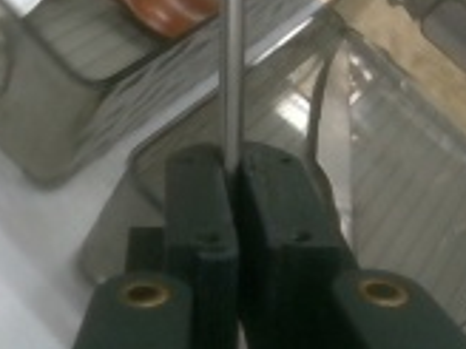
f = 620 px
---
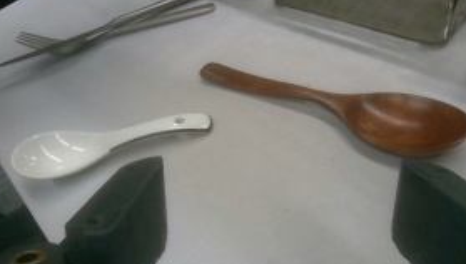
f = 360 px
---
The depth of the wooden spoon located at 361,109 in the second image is 204 mm.
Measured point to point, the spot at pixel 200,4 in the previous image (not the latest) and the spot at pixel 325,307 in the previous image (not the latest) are 270 mm apart.
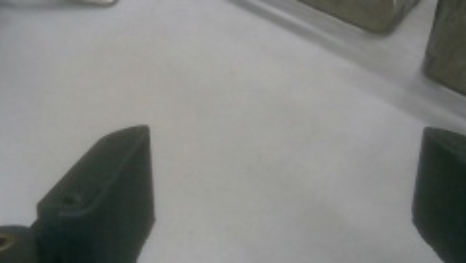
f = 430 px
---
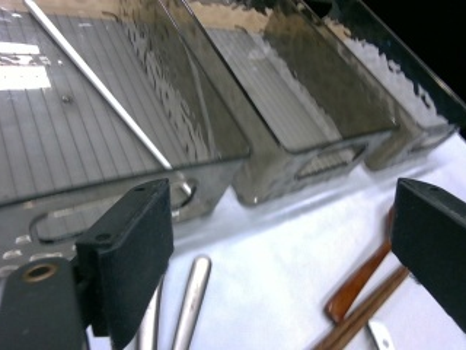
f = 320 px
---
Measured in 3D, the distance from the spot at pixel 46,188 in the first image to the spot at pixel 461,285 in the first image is 220 mm.
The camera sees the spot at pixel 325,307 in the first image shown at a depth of 75 mm.
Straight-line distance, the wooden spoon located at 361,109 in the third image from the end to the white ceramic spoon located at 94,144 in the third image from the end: 177 mm.
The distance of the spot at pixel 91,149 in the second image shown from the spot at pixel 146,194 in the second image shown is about 184 mm.
